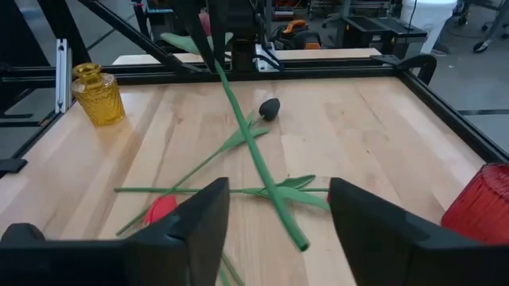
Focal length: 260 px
**A lid slides in horizontally and hides the green leaf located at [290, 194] only after hiding the yellow vase. From which side of the image does it enter: right or left?**
Left.

**If the photo is rotated 180 degrees, on which side of the green leaf does the yellow vase appear, right or left?**
Right.

**Pushing a blind up over this picture from the bottom, which disappears first: the green leaf or the yellow vase?**
The green leaf.

